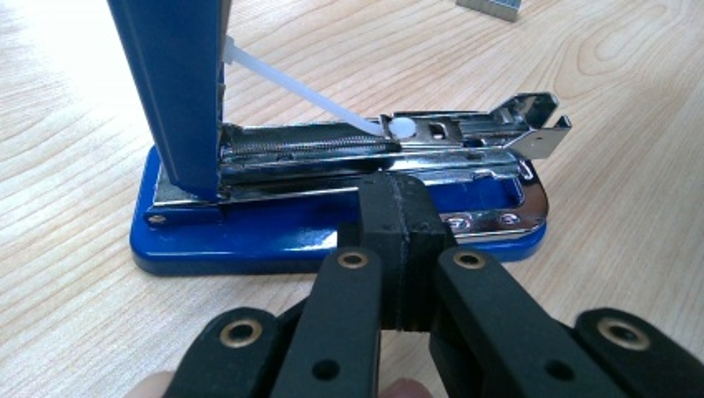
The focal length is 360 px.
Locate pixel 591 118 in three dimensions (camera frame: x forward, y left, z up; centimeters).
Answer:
(17.0, -11.4, 3.8)

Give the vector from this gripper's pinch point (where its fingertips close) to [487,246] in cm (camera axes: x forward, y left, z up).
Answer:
(0.3, -3.3, -1.3)

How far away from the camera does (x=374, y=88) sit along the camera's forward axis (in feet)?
0.546

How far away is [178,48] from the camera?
67mm

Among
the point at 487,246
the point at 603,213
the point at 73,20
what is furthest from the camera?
the point at 73,20

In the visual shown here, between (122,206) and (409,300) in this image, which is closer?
(409,300)

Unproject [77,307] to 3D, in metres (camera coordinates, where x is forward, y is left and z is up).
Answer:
(0.101, 0.078, -0.031)

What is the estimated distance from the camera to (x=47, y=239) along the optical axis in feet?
0.364

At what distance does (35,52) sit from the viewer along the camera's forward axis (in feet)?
0.517

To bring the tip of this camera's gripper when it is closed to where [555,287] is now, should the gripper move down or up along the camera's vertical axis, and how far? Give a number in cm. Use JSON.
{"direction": "down", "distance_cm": 2.8}

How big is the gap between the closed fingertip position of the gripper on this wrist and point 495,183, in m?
0.043

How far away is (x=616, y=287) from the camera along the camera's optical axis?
122 millimetres

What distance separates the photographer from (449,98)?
16.7 cm

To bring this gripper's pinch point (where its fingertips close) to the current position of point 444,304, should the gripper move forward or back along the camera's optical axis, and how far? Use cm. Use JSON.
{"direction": "back", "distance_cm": 4.4}

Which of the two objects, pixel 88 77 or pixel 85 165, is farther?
pixel 88 77

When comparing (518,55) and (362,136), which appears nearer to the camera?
(362,136)

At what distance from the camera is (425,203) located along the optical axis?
7.8 centimetres

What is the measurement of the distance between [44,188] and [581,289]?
184 millimetres

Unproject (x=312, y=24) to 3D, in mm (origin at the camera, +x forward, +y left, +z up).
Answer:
(191, 21, 93)

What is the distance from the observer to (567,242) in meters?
0.130

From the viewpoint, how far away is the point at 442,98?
16.7 cm

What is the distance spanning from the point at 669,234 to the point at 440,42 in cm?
13.5

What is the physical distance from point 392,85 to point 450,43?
0.051 m

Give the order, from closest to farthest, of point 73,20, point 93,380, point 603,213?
point 93,380 → point 603,213 → point 73,20

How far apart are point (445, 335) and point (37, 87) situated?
18.1cm

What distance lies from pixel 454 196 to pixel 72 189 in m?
0.129
